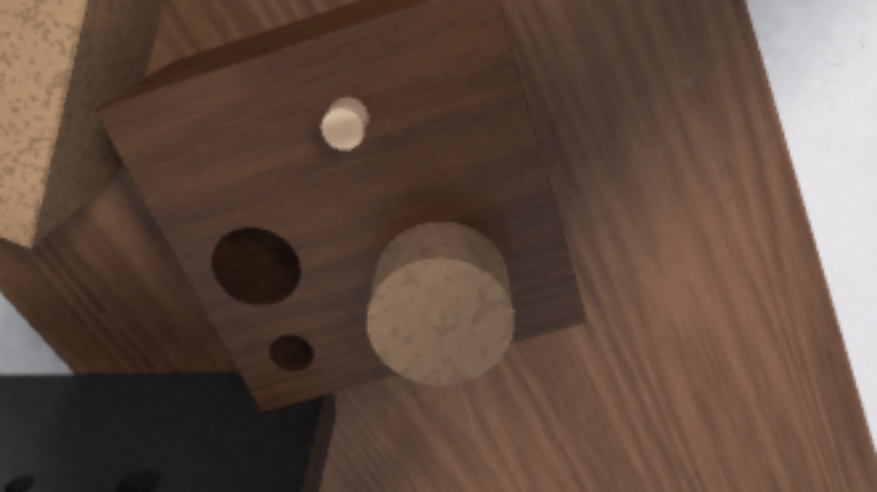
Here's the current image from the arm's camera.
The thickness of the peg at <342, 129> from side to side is 0.9 cm.
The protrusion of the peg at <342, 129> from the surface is 1.1 cm.
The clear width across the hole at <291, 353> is 1.2 cm.
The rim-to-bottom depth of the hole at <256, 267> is 2.5 cm.
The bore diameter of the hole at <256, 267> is 2.3 cm.
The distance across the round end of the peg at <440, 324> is 3.5 cm.
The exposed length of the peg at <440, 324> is 2.1 cm.
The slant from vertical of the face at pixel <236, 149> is 90 degrees.
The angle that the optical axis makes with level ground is 65 degrees.
